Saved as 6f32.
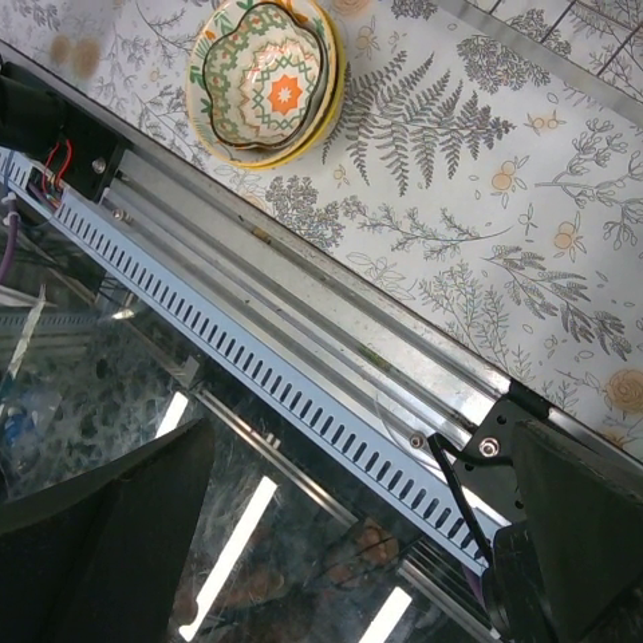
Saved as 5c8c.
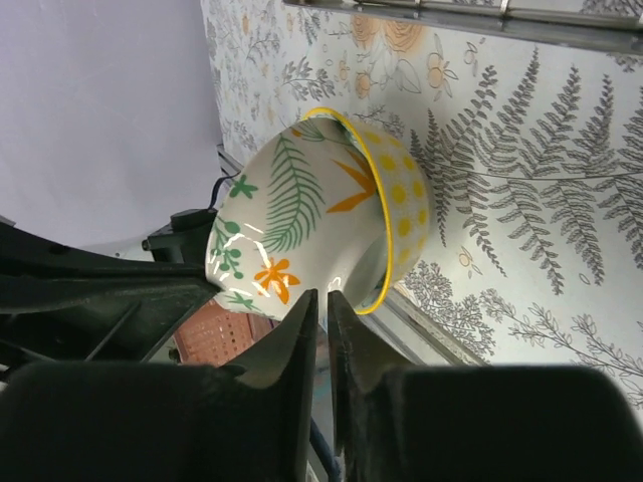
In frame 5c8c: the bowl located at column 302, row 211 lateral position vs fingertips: 1.0 centimetres to the left
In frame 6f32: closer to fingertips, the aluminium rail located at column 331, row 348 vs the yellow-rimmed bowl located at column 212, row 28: the aluminium rail
